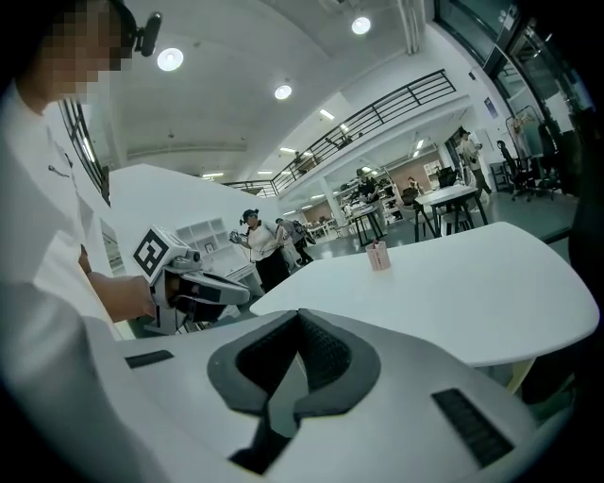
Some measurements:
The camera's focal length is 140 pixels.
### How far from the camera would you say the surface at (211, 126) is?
404.4 centimeters

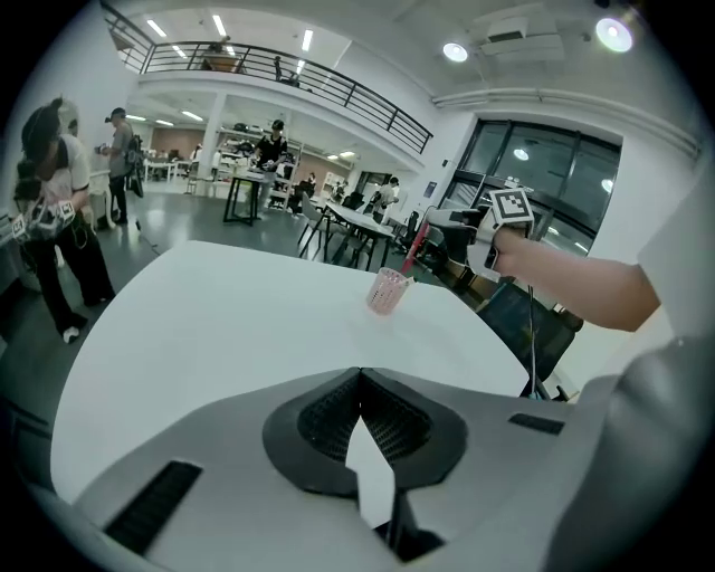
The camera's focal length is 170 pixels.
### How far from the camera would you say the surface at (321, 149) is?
476.4 centimeters

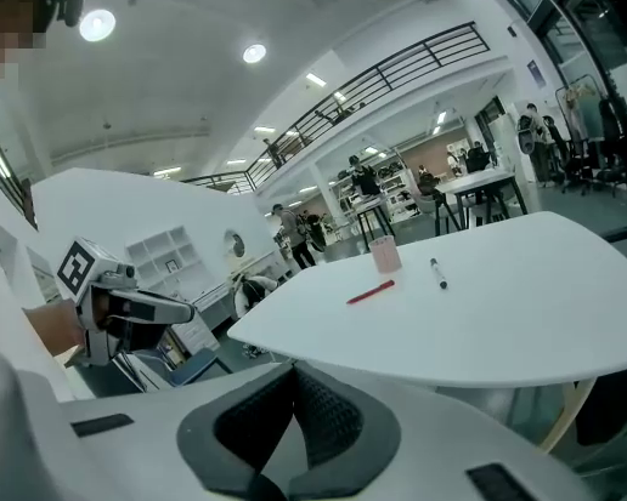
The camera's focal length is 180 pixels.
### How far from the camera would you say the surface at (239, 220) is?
389.9 centimeters

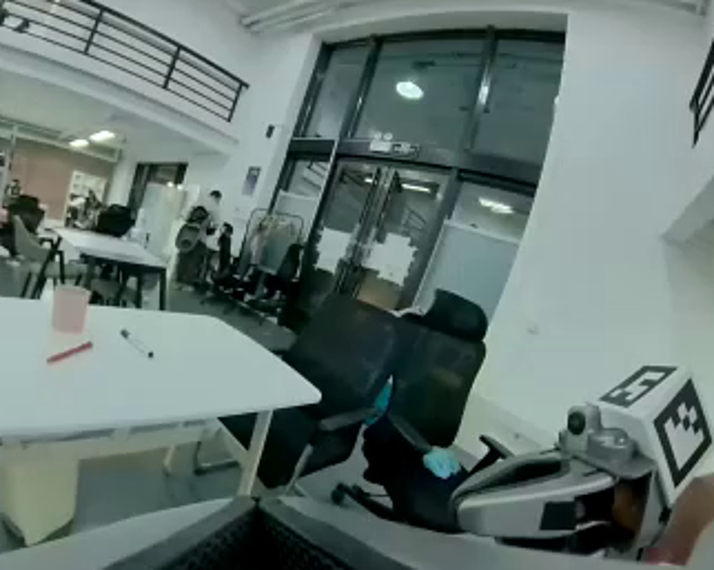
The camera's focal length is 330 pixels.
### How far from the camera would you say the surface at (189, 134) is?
472.1 centimeters

